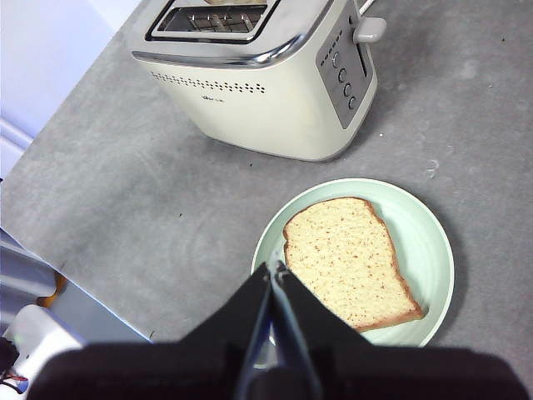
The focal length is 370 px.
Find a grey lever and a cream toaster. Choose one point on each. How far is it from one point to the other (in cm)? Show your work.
Grey lever: at (368, 31), depth ≈ 37.1 cm
Cream toaster: at (266, 92), depth ≈ 36.4 cm
Offset across the image ≈ 11.7 cm
Depth offset = 37.1 - 36.4 = 0.7 cm
Total distance = sqrt(offset across the image^2 + depth offset^2) = sqrt(11.7^2 + 0.7^2) = 11.7 cm
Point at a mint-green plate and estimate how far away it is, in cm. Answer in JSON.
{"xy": [429, 242], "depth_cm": 36.8}
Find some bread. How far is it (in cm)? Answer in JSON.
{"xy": [349, 259], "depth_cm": 38.0}
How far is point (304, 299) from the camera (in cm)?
10.0
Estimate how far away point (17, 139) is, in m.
1.338
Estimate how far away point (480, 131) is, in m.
0.412
